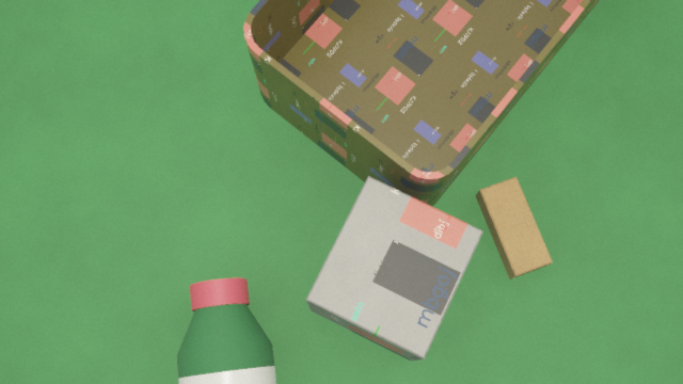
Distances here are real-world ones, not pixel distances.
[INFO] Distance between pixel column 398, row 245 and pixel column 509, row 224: 8.6 cm
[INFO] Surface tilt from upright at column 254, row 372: 49°
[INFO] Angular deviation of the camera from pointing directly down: 13°
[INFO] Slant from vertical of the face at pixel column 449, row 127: 90°
